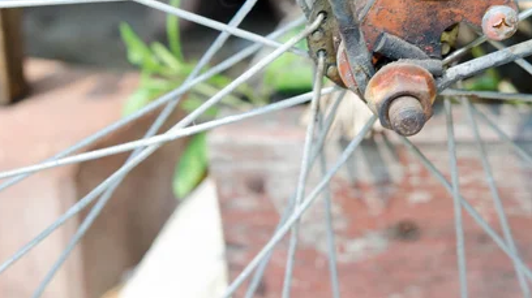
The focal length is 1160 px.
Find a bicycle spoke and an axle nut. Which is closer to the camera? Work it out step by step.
Bicycle spoke: at (162, 121), depth ≈ 42.9 cm
Axle nut: at (402, 96), depth ≈ 33.0 cm
Comparison: 33.0 < 42.9
Closer: axle nut
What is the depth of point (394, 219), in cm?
48.5
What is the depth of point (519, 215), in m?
0.483
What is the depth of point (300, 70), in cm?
51.3
